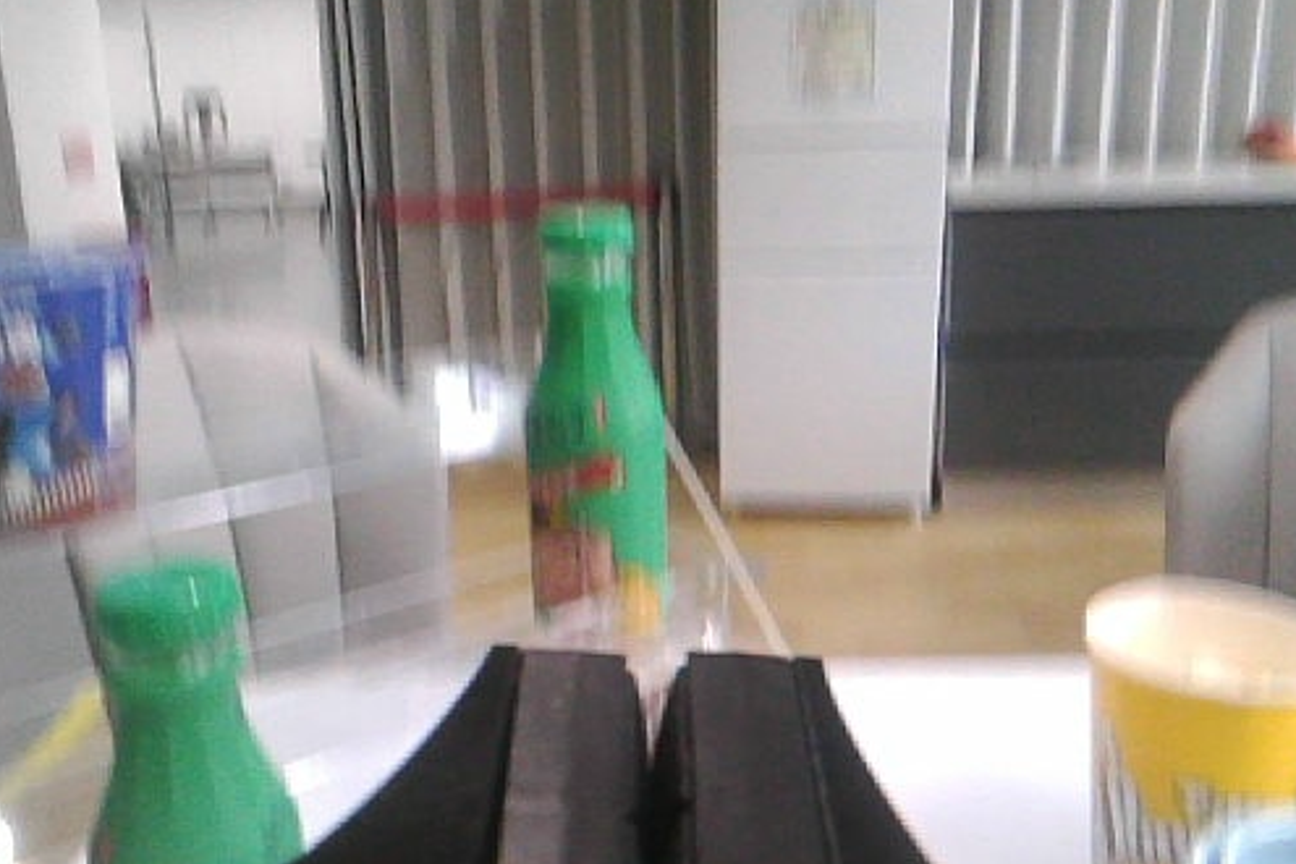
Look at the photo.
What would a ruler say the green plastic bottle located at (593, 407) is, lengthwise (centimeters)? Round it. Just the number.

18

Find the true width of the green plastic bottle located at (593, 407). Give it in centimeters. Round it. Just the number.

6

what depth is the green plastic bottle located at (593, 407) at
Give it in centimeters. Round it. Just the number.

55

